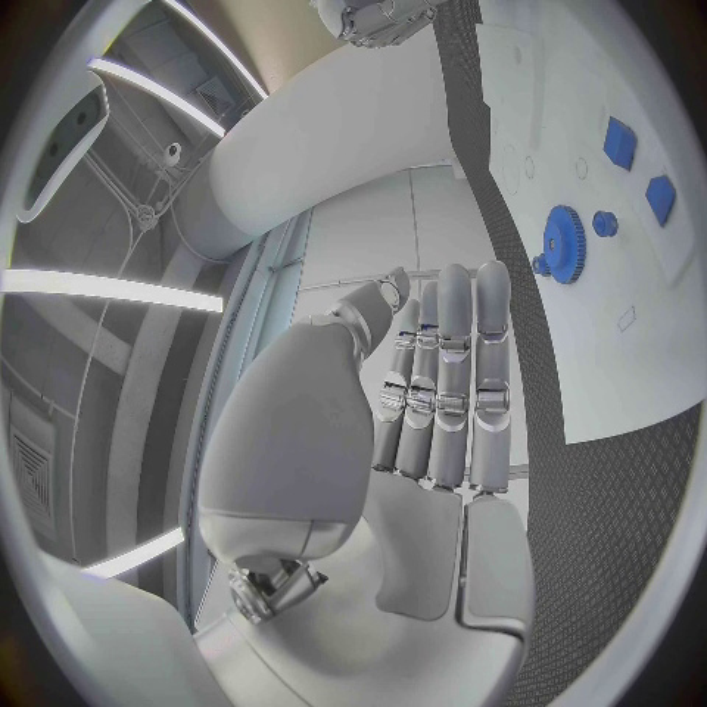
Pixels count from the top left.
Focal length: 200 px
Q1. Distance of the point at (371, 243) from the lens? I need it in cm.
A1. 126.5 centimeters

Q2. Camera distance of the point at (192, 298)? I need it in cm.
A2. 109.9 centimeters

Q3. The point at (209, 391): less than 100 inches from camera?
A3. yep

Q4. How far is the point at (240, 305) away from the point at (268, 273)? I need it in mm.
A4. 351 millimeters

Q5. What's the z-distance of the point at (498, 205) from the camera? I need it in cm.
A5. 25.3 centimeters

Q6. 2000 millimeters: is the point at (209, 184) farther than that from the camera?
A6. nope

